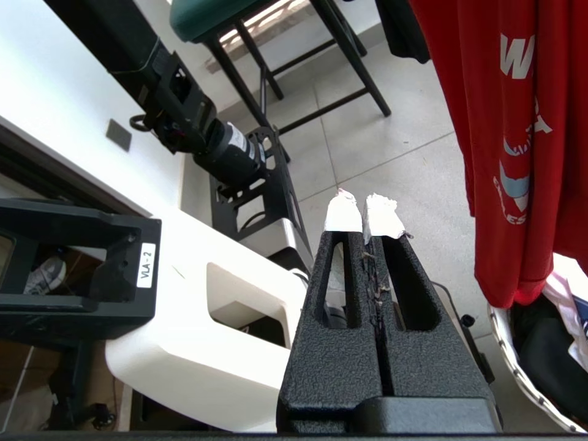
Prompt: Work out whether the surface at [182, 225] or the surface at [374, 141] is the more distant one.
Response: The surface at [374, 141]

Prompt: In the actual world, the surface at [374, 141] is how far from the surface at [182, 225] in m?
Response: 1.094 m

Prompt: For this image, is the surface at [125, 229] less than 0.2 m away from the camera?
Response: No

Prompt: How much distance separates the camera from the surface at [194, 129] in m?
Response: 0.588 m

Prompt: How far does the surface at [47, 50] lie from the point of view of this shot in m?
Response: 1.296 m

